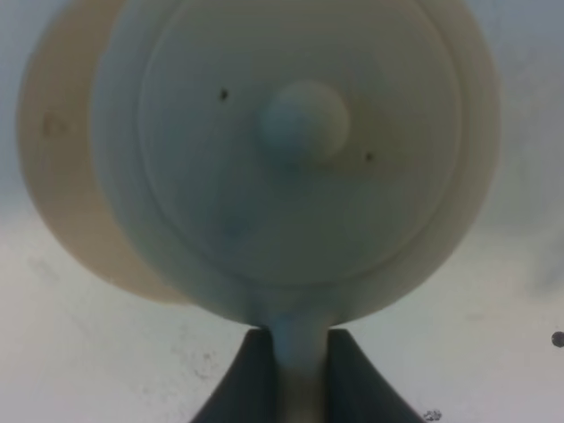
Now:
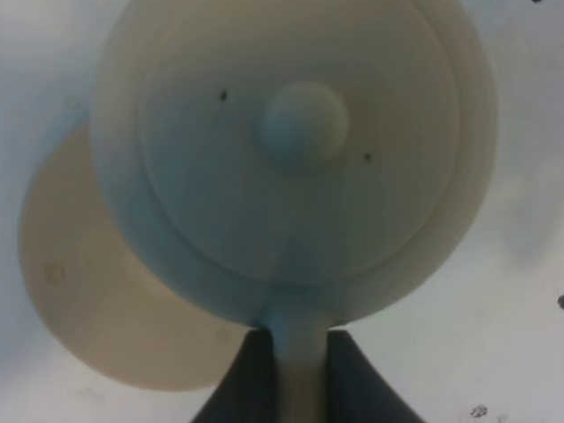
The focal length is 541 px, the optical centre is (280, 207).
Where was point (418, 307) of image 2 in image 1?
[418, 295]
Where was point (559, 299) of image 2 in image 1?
[554, 334]
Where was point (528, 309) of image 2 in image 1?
[521, 332]
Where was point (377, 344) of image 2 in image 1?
[362, 319]
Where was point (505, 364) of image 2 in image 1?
[477, 377]
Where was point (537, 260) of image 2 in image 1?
[551, 287]
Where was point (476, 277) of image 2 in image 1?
[486, 285]
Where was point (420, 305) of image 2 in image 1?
[421, 294]
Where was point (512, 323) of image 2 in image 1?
[501, 341]
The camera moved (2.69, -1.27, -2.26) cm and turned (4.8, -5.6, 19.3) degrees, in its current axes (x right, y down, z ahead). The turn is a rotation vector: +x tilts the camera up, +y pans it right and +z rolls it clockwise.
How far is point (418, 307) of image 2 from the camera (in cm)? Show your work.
Same point in image 1: (418, 295)
Lens distortion: small
With the camera's turn undone = (418, 295) rotated by (-4.8, 5.6, -19.3) degrees = (508, 283)
Disparity in x = 508 − 418 = 90 px
Pixels from centre = 508 − 280 = 228 px
Depth = (focal length × move right − pixels from centre × move ahead) / disparity = (541 × 2.69 − 228 × (-2.26)) / 90 = (1455.29 − (-515.28)) / 90 = 1970.57 / 90 = 21.9 cm
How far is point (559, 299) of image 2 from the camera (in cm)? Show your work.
Same point in image 1: (554, 334)
Lens distortion: small
With the camera's turn undone = (554, 334) rotated by (-4.8, 5.6, -19.3) degrees = (666, 276)
Disparity in x = 666 − 559 = 107 px
Pixels from centre = 666 − 280 = 386 px
Depth = (focal length × move right − pixels from centre × move ahead) / disparity = (541 × 2.69 − 386 × (-2.26)) / 107 = (1455.29 − (-872.36)) / 107 = 2327.65 / 107 = 21.8 cm
